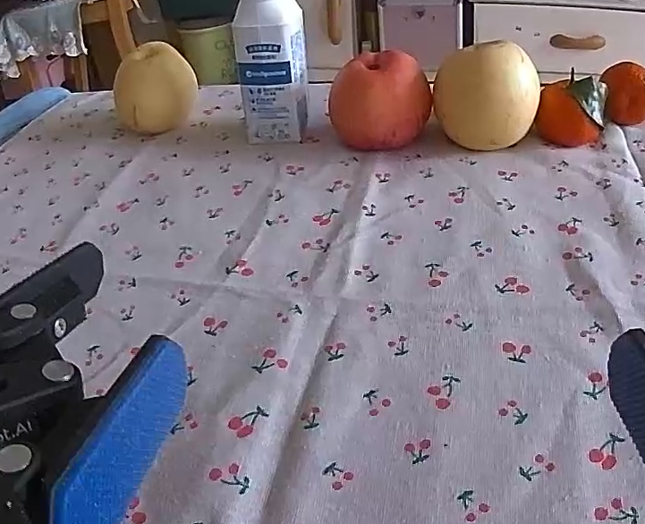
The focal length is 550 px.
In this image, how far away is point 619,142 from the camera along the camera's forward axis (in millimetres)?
371

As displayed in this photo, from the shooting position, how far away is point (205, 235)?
347 millimetres

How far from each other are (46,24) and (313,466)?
5.050ft

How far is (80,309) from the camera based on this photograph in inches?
5.76

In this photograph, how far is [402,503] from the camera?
197 millimetres

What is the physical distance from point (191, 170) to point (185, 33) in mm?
1301

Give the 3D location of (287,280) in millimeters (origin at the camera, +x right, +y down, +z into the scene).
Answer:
(-19, 10, 306)

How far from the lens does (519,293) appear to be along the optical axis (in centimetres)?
27.2

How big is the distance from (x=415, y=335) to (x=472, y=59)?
0.207m

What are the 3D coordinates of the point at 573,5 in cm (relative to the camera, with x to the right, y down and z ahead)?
(61.4, -62.9, 115.6)

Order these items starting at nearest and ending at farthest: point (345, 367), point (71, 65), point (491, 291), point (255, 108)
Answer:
point (345, 367), point (491, 291), point (255, 108), point (71, 65)

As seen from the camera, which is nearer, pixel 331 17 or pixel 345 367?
pixel 345 367

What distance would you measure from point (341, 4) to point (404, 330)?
4.112ft

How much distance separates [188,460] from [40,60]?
68.91 inches

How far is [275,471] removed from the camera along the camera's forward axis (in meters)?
0.215

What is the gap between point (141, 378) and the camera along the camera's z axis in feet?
0.331

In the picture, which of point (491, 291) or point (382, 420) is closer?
point (382, 420)

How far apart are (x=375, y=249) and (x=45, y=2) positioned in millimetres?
1465

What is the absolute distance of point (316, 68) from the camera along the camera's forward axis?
4.743 feet

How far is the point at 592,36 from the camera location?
46.73 inches

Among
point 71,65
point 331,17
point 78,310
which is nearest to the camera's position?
point 78,310

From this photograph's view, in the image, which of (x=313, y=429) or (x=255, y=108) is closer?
(x=313, y=429)

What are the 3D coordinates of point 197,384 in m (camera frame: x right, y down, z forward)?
(-0.060, 0.059, 0.255)
